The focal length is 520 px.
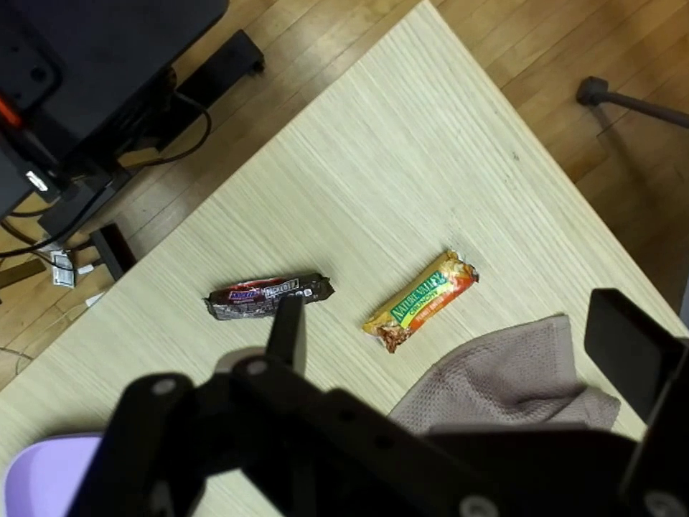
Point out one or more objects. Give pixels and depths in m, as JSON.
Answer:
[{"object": "grey-brown cloth", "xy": [508, 373], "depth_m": 0.577}]

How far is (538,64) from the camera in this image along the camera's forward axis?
1.218 m

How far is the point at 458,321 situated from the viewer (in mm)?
565

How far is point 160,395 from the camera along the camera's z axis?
0.104 meters

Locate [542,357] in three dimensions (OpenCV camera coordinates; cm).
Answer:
(21.8, 10.8, 57.5)

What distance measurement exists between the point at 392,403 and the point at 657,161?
1079 mm

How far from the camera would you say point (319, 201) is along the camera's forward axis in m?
0.528

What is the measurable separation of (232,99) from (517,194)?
859 millimetres

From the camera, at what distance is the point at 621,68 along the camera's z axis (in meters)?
1.228

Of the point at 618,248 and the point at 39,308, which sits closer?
the point at 618,248

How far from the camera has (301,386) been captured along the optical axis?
10.5 centimetres

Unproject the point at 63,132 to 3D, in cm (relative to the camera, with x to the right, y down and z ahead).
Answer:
(-23.9, -10.7, 44.6)

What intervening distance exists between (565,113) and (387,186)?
0.911 m

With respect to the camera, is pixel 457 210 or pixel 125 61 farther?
pixel 457 210

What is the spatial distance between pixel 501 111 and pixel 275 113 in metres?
0.798

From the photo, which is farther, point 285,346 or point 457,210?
point 457,210

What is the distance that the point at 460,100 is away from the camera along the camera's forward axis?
51.1 cm

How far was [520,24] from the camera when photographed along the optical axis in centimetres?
119.6
